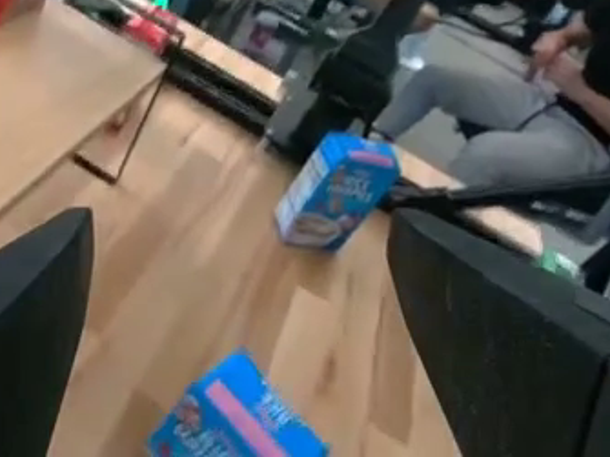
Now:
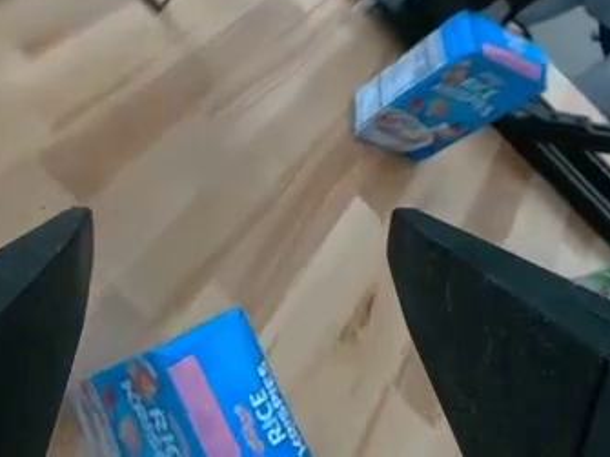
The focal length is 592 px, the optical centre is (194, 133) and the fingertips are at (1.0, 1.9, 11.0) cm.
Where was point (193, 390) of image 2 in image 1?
[225, 401]
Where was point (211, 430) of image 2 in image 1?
[243, 422]
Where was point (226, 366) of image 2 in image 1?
[242, 381]
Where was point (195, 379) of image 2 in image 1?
[224, 394]
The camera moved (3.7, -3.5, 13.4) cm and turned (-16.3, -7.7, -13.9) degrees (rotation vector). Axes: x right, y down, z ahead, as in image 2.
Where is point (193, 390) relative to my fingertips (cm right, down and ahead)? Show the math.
In image 1: (225, 401)
Lens distortion: small
Without the rotation = (225, 401) rotated by (16.3, 7.7, 13.9) degrees = (258, 228)
Shift in y = 228 − 390 = -162 px
Pixels from centre = 228 − 133 = 95 px
Depth = (focal length × move down − pixels from centre × move ahead) / shift = (592 × (-3.5) − 95 × 13.4) / (-162) = (-2072 − 1273) / (-162) = -3345 / (-162) = 20.6 cm
Right of the camera = (x − centre x) × depth / focal length = (193 − 194) × 20.6 / 592 = 0.0 cm
Down from the camera = (y − centre y) × depth / focal length = (390 − 133) × 20.6 / 592 = 8.9 cm
From the fingertips = (right, down, depth) − fingertips = (0.0, 8.9, 20.6) − (1.0, 1.9, 11.0) = (-1.0, 7.0, 9.6) cm
Between the fingers? no
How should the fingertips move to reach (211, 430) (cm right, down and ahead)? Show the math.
In image 1: (243, 422)
Lens distortion: small
Without the rotation = (243, 422) rotated by (16.3, 7.7, 13.9) degrees = (269, 250)
Shift in y = 250 − 430 = -180 px
Pixels from centre = 250 − 133 = 117 px
Depth = (focal length × move down − pixels from centre × move ahead) / shift = (592 × (-3.5) − 117 × 13.4) / (-180) = (-2072 − 1567.8) / (-180) = -3639.8 / (-180) = 20.2 cm
Right of the camera = (x − centre x) × depth / focal length = (211 − 194) × 20.2 / 592 = 0.6 cm
Down from the camera = (y − centre y) × depth / focal length = (430 − 133) × 20.2 / 592 = 10.1 cm
From the fingertips = (right, down, depth) − fingertips = (0.6, 10.1, 20.2) − (1.0, 1.9, 11.0) = (-0.4, 8.2, 9.2) cm
Between the fingers? no
